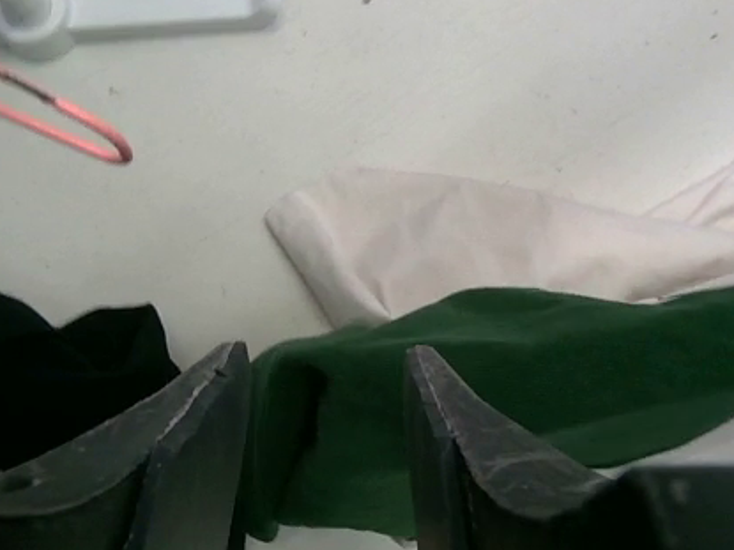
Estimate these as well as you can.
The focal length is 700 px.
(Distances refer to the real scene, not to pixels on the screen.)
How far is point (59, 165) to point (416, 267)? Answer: 0.27 m.
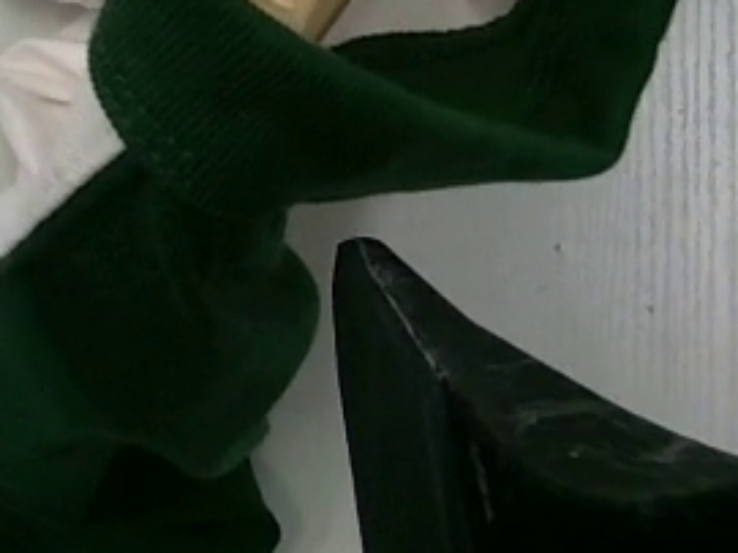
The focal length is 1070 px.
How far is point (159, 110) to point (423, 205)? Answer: 0.29 m.
